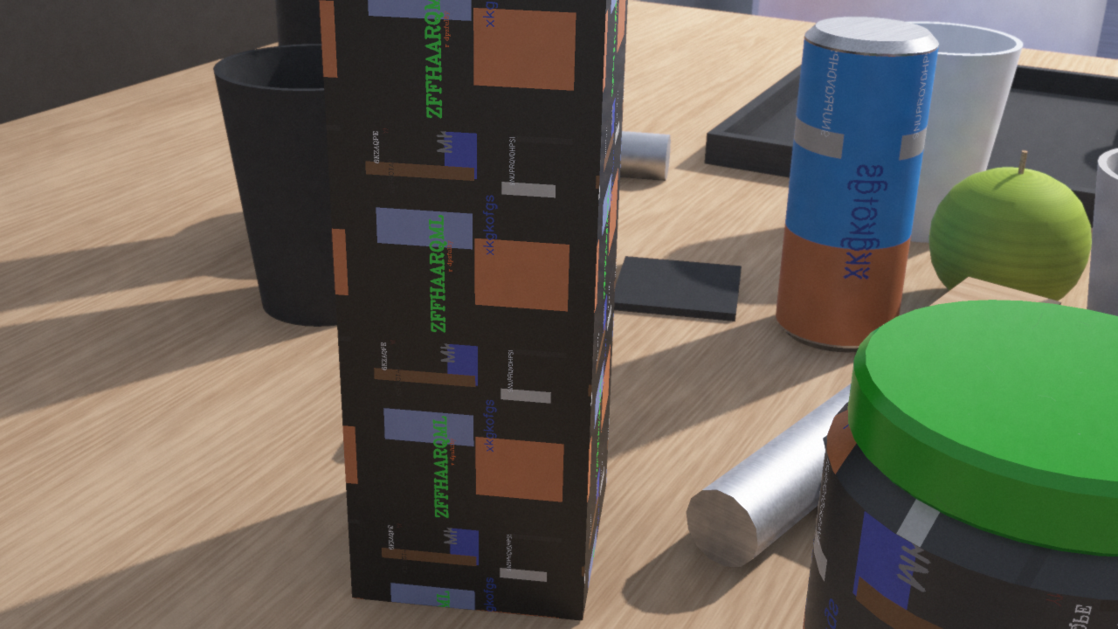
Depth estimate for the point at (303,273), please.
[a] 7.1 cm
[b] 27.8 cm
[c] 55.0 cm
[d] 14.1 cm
c

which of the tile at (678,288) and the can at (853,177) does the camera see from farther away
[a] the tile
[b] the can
a

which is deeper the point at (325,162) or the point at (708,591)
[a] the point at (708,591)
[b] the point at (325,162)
b

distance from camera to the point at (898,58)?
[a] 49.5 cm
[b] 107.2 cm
a

